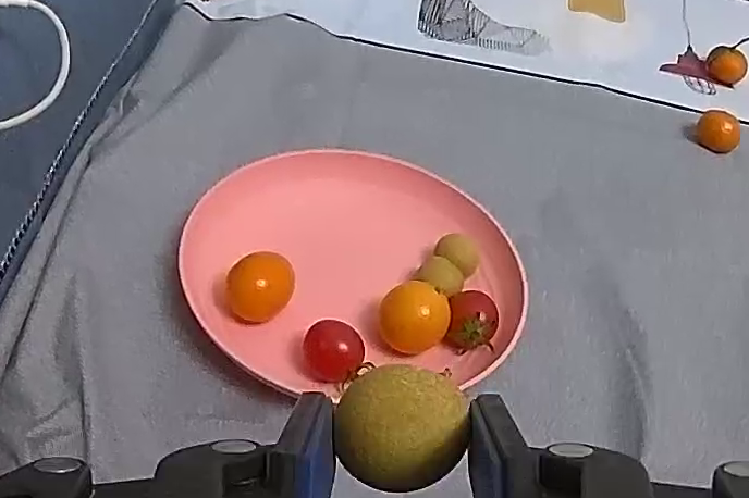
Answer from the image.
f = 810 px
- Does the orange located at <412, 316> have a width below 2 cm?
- No
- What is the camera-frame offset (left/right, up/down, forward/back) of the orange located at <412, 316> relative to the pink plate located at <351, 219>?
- Right 3.7 cm, then down 5.1 cm, then back 8.0 cm
